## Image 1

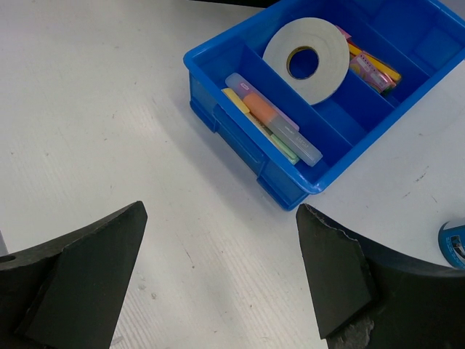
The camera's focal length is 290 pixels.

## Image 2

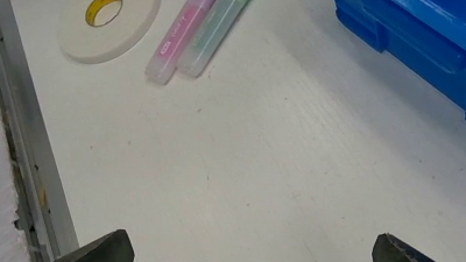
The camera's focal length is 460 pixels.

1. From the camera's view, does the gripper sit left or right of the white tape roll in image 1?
left
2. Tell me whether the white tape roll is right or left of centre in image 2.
left
